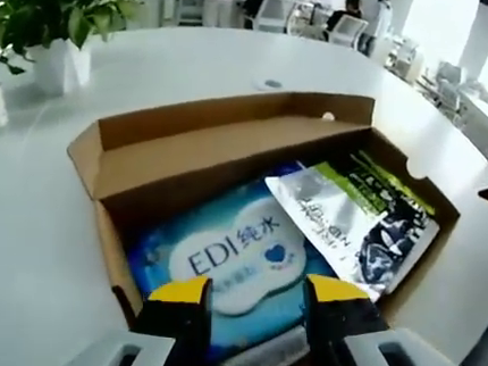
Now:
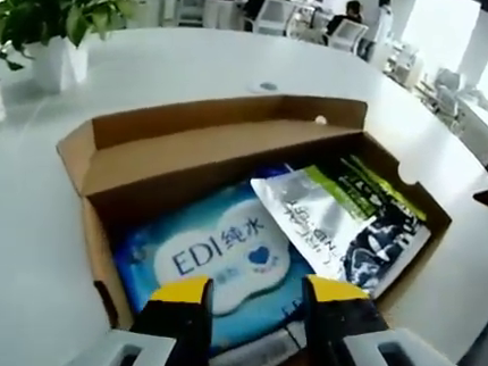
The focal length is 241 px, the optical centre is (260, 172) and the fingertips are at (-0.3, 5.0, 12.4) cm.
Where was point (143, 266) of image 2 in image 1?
[157, 268]
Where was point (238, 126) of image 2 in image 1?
[246, 124]
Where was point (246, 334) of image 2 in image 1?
[265, 333]
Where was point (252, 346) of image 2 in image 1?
[270, 344]
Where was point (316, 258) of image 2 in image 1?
[332, 254]
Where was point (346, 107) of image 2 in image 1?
[354, 103]
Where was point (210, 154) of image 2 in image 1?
[220, 153]
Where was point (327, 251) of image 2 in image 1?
[342, 247]
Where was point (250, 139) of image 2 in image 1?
[259, 137]
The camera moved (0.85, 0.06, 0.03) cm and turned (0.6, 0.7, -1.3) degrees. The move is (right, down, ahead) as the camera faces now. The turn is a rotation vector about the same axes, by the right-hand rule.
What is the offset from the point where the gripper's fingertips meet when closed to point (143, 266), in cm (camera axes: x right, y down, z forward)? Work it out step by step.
Same point in image 1: (157, 268)
Lens distortion: too large to triangulate
Depth ~ 15.6 cm
Right of the camera ~ -8.8 cm
Down from the camera ~ 7.0 cm
From the fingertips = (right, down, depth) - fingertips = (-8.8, 7.0, 15.6) - (-0.3, 5.0, 12.4) = (-8.5, 2.0, 3.2) cm
Between the fingers? no
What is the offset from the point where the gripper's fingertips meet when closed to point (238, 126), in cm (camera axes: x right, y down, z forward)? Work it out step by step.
Same point in image 1: (246, 124)
Lens distortion: small
Without the rotation = (246, 124) rotated by (-0.6, -0.7, 1.3) degrees = (244, 126)
Disparity in x = 244 - 238 = 6 px, too small to triangulate
Depth ~ 31.8 cm
Right of the camera ~ -2.8 cm
Down from the camera ~ -6.2 cm
From the fingertips = (right, down, depth) - fingertips = (-2.8, -6.2, 31.8) - (-0.3, 5.0, 12.4) = (-2.5, -11.2, 19.4) cm
Between the fingers? no
